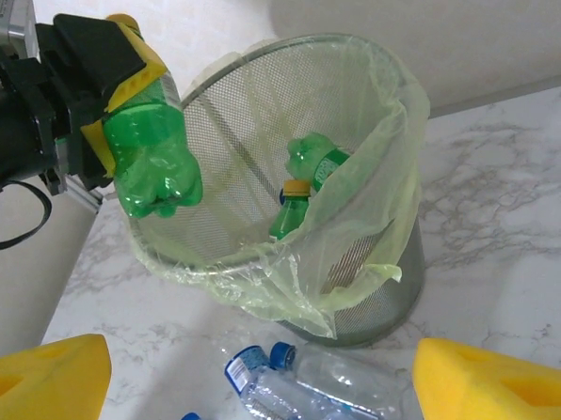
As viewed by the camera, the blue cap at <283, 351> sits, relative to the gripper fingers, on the right.
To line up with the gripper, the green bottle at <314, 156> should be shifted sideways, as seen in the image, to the left.
